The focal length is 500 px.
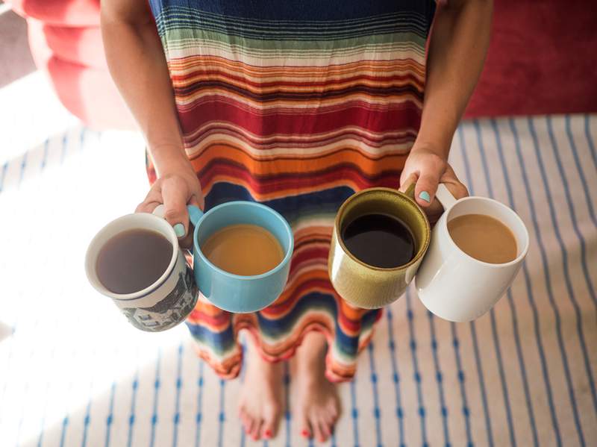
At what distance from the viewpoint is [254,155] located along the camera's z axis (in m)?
0.67

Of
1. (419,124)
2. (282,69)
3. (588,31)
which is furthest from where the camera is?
(588,31)

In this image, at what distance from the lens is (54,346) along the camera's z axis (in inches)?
49.2

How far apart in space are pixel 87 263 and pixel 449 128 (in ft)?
1.56

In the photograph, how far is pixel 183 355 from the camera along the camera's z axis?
49.7 inches

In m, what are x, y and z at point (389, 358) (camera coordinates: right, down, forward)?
(0.23, 0.34, 1.27)

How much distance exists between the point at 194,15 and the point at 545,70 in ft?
4.07

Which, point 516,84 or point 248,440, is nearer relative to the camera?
point 248,440

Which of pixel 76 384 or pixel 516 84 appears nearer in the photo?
pixel 76 384

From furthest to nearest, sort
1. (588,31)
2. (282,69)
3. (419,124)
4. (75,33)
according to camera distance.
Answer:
1. (588,31)
2. (75,33)
3. (419,124)
4. (282,69)

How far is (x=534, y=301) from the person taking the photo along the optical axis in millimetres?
1311

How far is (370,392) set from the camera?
4.05ft

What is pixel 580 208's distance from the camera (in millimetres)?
1434

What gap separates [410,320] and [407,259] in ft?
2.52

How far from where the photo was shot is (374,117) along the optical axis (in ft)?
2.09

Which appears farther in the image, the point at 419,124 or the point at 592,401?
the point at 592,401

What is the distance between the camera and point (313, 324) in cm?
112

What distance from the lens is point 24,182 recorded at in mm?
1475

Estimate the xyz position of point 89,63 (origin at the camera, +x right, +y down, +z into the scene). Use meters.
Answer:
(-0.50, -0.38, 1.20)

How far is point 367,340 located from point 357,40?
72 centimetres

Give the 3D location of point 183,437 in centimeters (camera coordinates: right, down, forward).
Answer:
(-27, 51, 118)

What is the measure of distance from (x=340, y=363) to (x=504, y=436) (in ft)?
1.46

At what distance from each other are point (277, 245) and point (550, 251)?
3.41ft
